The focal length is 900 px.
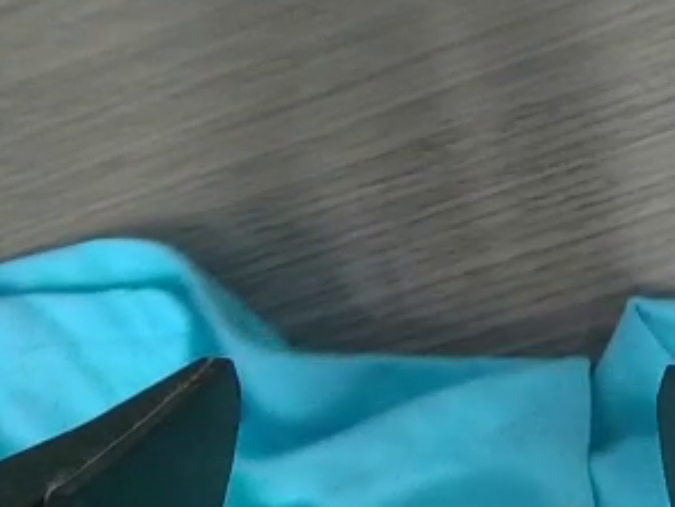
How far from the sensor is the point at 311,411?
190 mm

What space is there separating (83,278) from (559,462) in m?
0.109

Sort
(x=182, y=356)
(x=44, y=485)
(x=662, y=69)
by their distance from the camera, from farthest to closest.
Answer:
(x=182, y=356) > (x=662, y=69) > (x=44, y=485)

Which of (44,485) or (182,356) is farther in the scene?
(182,356)

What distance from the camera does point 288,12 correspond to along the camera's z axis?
0.187 metres

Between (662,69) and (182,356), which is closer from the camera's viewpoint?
(662,69)

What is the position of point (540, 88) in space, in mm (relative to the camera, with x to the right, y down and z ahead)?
(41, -33, 178)

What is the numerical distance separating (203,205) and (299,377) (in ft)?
0.140

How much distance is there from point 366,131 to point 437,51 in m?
0.022

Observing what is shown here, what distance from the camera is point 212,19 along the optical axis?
0.627 feet

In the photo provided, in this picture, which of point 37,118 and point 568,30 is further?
point 37,118

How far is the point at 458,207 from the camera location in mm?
186

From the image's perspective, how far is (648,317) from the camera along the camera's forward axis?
0.179 metres

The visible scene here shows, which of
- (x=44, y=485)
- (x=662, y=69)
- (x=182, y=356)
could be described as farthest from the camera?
(x=182, y=356)

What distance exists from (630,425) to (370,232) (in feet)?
0.223

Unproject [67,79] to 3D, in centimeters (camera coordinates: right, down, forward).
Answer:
(-5.7, -3.7, 20.1)

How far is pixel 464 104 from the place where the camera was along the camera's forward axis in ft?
0.598

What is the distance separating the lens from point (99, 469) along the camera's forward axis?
9.9cm

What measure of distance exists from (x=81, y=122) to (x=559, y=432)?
0.396 feet

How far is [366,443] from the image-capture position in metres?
0.183

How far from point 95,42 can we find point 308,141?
0.163ft

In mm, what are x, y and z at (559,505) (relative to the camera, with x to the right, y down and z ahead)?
(45, 51, 178)

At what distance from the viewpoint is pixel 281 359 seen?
0.192 metres
